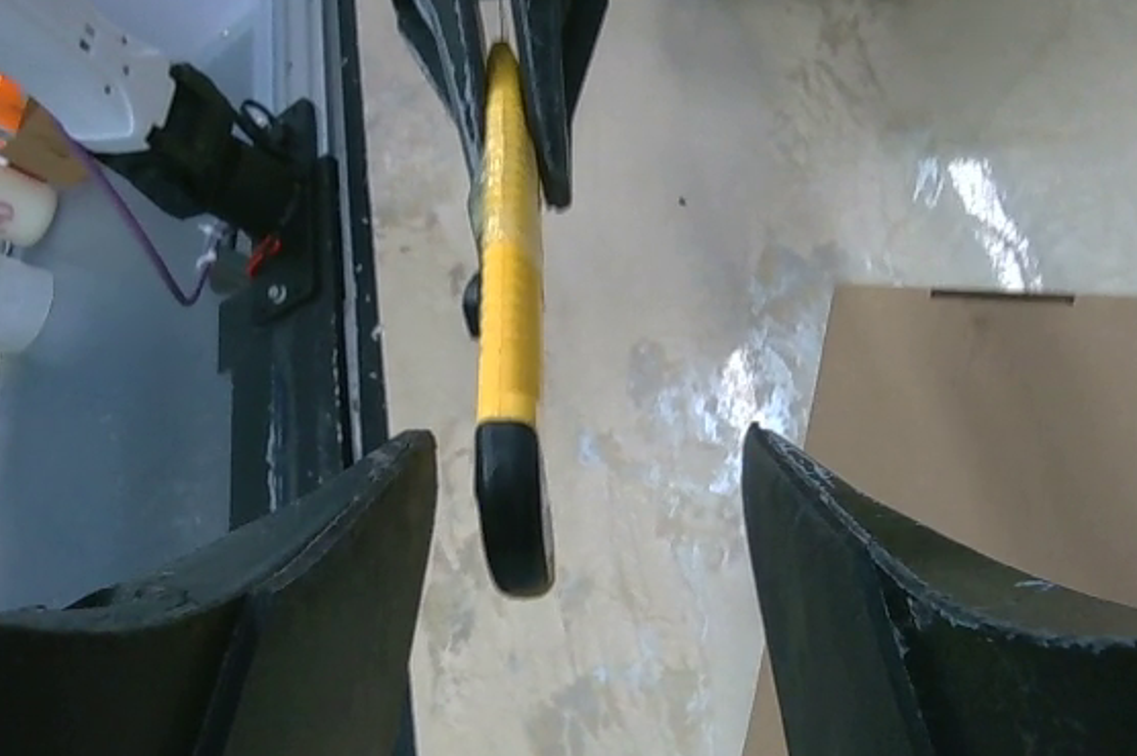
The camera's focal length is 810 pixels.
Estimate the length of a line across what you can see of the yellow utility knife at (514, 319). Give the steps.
Real size ≈ 1.1 cm
Endpoints: (480, 321), (541, 318)
Size in pixels = √((541 − 480)² + (321 − 318)²) = 61 px
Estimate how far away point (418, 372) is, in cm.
51.6
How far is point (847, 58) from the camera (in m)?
0.412
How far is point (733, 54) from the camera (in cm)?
45.2
